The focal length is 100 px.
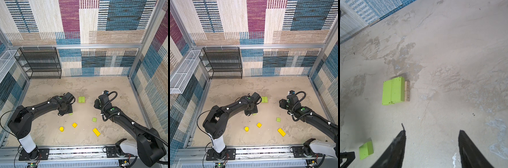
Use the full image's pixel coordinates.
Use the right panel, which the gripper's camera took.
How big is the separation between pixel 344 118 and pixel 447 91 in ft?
1.204

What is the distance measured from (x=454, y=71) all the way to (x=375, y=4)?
42.7cm

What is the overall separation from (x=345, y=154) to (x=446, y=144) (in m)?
0.220

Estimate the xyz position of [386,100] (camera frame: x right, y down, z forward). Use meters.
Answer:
(-0.094, 0.040, 0.258)

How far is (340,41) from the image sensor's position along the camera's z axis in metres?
0.556

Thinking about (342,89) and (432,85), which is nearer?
(432,85)

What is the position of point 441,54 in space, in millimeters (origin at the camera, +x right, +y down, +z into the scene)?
(48, -73, 253)

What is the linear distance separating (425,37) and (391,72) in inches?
5.85

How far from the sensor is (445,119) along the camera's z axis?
0.684 ft

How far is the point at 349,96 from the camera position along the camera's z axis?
0.386 meters

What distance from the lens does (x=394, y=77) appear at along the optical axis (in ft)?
1.011

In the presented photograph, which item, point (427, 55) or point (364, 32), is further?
point (364, 32)

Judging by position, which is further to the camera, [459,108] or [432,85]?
[432,85]

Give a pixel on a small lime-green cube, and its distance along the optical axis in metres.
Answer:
(366, 148), 0.267 metres

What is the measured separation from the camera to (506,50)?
187 millimetres

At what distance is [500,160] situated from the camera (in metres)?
0.152

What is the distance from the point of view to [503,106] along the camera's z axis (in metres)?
0.167

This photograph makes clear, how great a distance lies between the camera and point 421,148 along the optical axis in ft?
0.710
